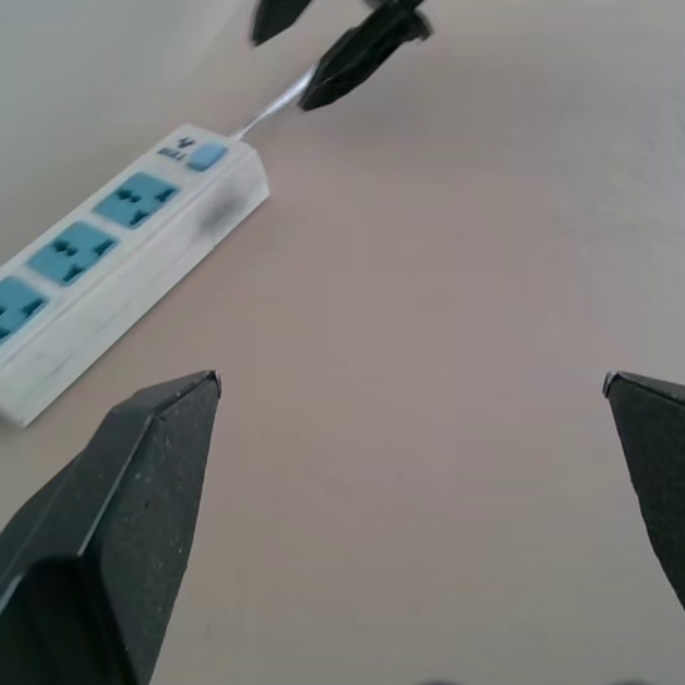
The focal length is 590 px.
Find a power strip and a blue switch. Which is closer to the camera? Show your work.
Power strip: at (30, 329), depth ≈ 25.5 cm
Blue switch: at (209, 152), depth ≈ 31.1 cm
Compare the depths: 25.5 < 31.1
Closer: power strip
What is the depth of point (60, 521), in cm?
6.2
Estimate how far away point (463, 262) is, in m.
0.286
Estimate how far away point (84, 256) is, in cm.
27.6
